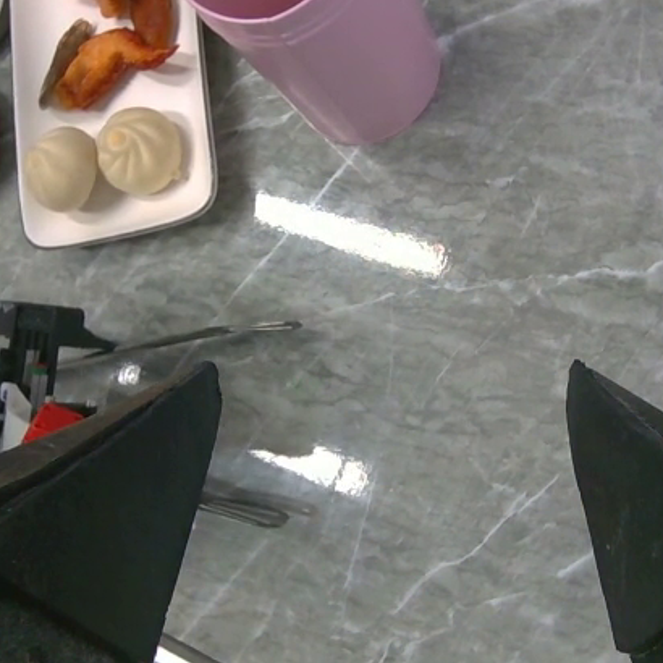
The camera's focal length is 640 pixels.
Does the food at <138, 141> measure less than 10 cm from side to side? yes
Of the pink cup at <332, 8> and the food at <138, 141>, which lies nearer to the camera? the pink cup
